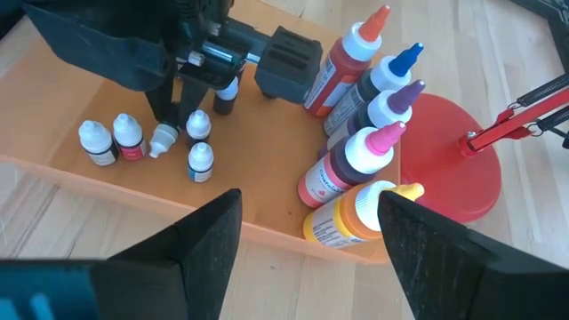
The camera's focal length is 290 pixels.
Is the small bottles seen at (x=200, y=160) more distant from the camera than 4 in?
yes
is the camera less than 25 in away from the translucent orange tray seen at (x=266, y=169)
yes
which is nearer, the point at (x=526, y=152) or the point at (x=361, y=214)
the point at (x=361, y=214)
Say whether the point at (x=322, y=172) sits closer to the lens than the point at (x=165, y=15) does.
no
Check if the point at (x=155, y=30) is closer to camera than the point at (x=445, y=171).
yes
How far are the point at (x=445, y=171) and the small bottles seen at (x=200, y=160) from each other?
9.3 in
Could you work out the distance between the translucent orange tray seen at (x=266, y=169) and the point at (x=272, y=136)?
1.3 in
Between the point at (x=165, y=15) and the point at (x=526, y=152), how far is it?
18.1 in
